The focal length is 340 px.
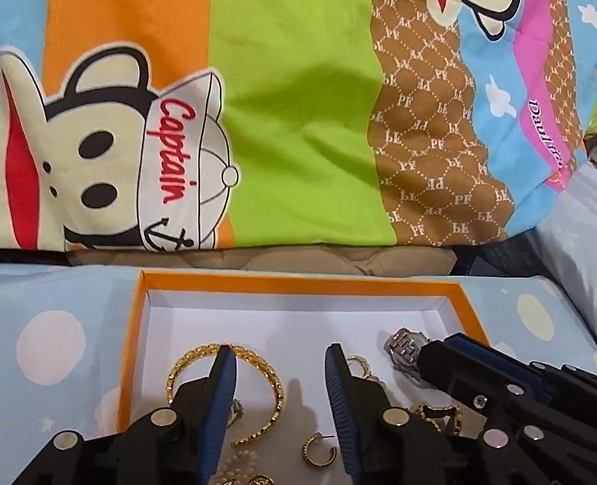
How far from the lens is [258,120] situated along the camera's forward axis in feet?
0.85

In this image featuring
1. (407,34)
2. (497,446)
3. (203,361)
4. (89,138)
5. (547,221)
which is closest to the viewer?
(497,446)

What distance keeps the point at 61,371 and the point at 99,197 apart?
0.12 m

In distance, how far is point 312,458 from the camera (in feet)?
0.46

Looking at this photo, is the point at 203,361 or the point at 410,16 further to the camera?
the point at 410,16

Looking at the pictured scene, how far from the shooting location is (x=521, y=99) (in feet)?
1.22

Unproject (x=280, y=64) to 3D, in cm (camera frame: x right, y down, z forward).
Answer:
(-1.2, -14.1, 24.1)

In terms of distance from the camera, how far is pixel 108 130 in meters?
0.20

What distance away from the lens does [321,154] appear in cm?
29.6

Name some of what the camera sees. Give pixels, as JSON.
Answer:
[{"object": "twisted gold bangle", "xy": [271, 376]}]

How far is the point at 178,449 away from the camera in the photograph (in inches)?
2.57

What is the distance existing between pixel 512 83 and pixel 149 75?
446 mm

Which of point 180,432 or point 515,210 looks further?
point 515,210

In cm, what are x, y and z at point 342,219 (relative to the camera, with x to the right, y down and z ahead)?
(3.9, -2.0, 29.5)

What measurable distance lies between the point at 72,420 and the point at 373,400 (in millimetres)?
144

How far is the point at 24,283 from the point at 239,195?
0.18m

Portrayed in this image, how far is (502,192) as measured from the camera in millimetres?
295

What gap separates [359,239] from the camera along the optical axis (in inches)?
11.63
